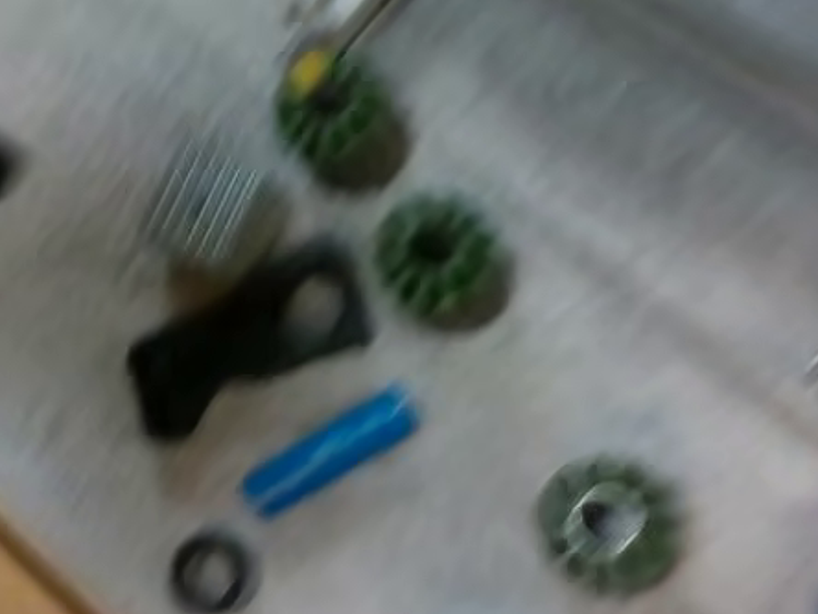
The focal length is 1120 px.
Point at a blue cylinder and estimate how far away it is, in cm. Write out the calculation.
Location: (382, 421)
Endpoints: (247, 501), (410, 404)
Apparent span = √((410 − 247)² + (501 − 404)²) = 190 px
Real span ≈ 6.6 cm
Distance = focal length × real span ÷ apparent span = 1120 × 6.6 ÷ 190 = 38.9 cm
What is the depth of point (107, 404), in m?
0.43
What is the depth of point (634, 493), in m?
0.33
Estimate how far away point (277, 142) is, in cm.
43.1
